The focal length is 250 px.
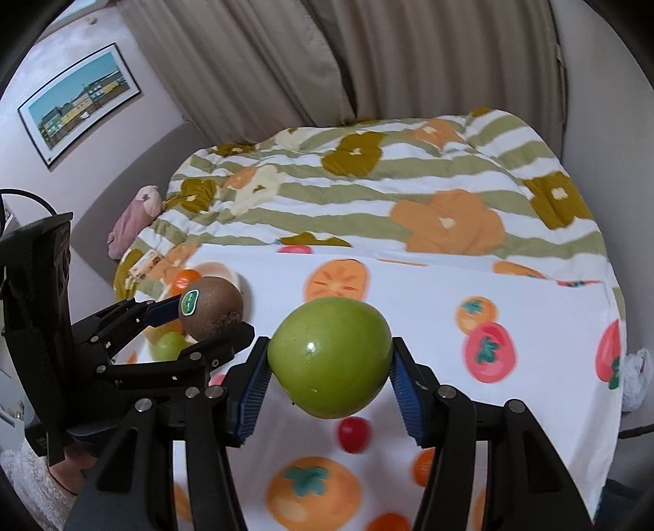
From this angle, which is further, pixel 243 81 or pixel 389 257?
pixel 243 81

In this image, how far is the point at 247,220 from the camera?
2.747 ft

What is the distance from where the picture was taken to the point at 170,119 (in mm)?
1172

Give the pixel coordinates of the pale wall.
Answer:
[49,49]

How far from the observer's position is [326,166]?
0.851m

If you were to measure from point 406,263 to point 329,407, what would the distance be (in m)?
0.242

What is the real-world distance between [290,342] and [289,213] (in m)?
0.731

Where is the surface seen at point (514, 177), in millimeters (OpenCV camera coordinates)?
(523, -285, 515)

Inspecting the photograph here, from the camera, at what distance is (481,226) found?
0.483m

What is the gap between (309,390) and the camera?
89mm

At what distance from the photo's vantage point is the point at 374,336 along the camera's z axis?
95 mm

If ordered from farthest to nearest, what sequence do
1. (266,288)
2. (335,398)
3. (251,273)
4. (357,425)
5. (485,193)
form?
(485,193), (251,273), (266,288), (357,425), (335,398)

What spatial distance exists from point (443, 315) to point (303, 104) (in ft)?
4.007

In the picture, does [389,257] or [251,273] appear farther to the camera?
[251,273]

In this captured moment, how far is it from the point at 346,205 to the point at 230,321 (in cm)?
60.2

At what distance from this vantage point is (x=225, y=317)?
152mm

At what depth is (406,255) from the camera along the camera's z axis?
32.0 cm

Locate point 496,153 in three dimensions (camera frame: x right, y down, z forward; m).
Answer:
(0.574, -0.429, 0.628)
